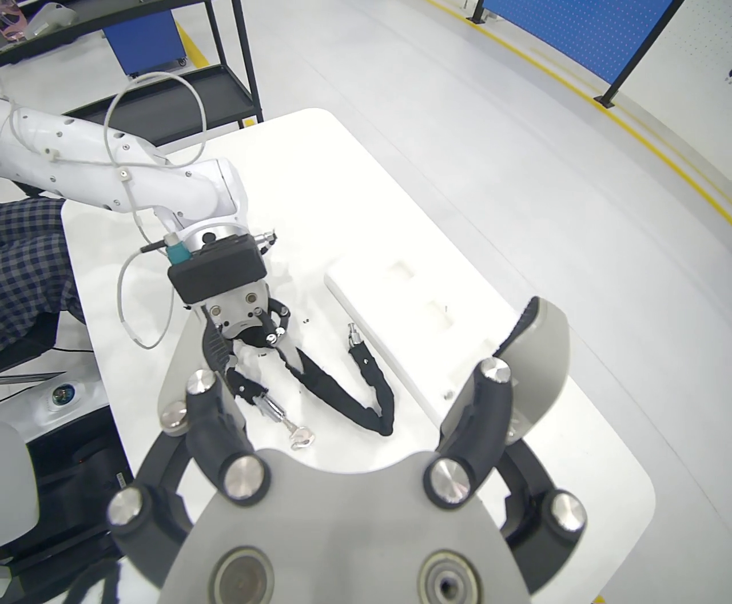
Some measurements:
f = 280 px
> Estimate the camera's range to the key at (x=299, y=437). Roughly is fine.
Around 37 centimetres.
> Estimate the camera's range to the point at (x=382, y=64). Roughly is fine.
Around 186 centimetres.
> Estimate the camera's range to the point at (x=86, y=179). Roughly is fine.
Around 25 centimetres.
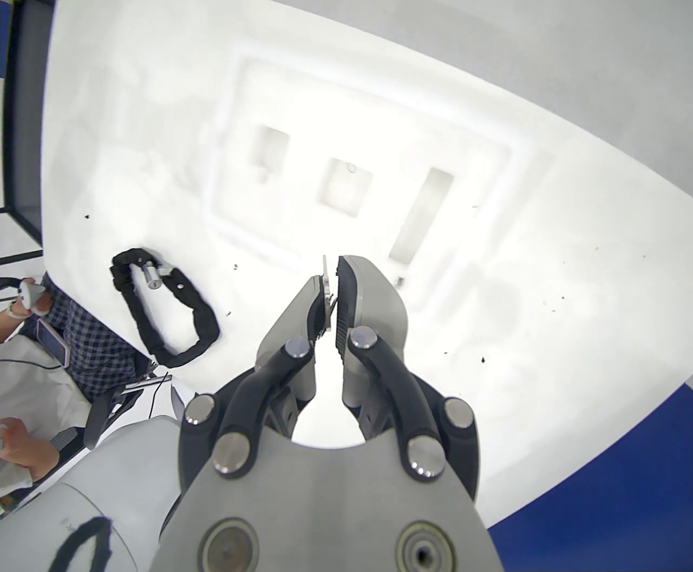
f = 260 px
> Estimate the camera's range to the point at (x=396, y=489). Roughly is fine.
Around 5 centimetres.
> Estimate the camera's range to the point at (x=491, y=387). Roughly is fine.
Around 32 centimetres.
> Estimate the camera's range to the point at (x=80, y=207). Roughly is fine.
Around 44 centimetres.
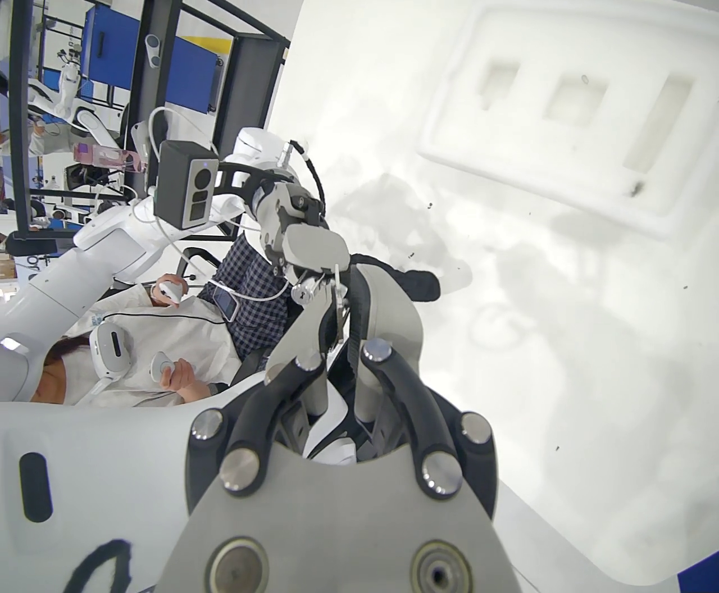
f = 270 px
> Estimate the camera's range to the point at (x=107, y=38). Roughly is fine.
Around 121 centimetres.
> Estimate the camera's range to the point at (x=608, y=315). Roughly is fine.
Around 30 centimetres.
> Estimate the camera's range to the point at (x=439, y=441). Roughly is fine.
Around 6 centimetres.
